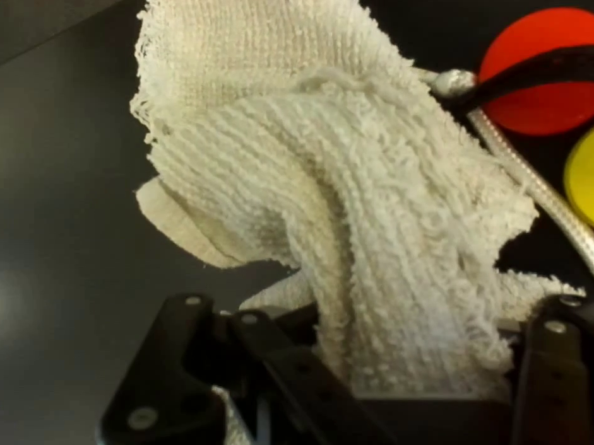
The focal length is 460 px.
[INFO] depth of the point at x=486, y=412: 9.5cm
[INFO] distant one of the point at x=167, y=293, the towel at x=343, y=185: the point at x=167, y=293
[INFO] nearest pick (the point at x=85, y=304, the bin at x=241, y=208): bin not found
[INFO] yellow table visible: no
